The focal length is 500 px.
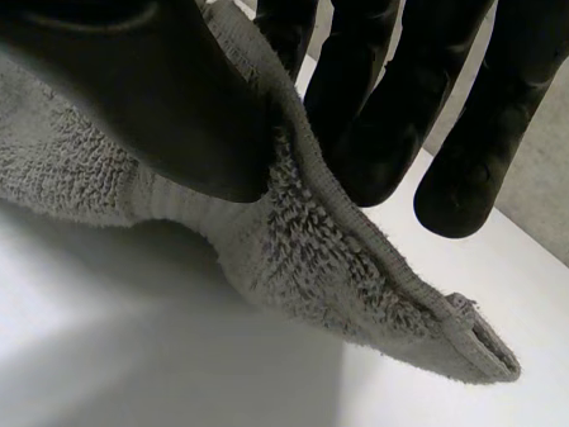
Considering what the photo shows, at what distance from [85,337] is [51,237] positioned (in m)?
0.043

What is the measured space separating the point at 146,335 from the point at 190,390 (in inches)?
0.96

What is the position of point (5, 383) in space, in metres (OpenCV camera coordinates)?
(-0.077, 0.047, 0.136)

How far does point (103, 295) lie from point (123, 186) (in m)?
0.040

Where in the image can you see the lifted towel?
[314,256]

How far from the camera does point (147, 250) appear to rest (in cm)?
20.0

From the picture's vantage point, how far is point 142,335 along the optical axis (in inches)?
6.65

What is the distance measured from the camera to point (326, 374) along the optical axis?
0.201m

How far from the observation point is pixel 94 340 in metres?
0.159

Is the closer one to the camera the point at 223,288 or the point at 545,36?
the point at 545,36

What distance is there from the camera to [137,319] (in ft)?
0.566

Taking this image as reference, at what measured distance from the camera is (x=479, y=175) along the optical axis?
0.372 ft

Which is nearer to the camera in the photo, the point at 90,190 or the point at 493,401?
the point at 90,190

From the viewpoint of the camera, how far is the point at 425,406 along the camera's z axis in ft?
0.733

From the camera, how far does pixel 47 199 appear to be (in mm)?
169

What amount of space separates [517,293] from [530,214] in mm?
221

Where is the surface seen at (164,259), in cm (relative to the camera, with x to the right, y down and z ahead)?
(-4.8, 1.8, 20.1)
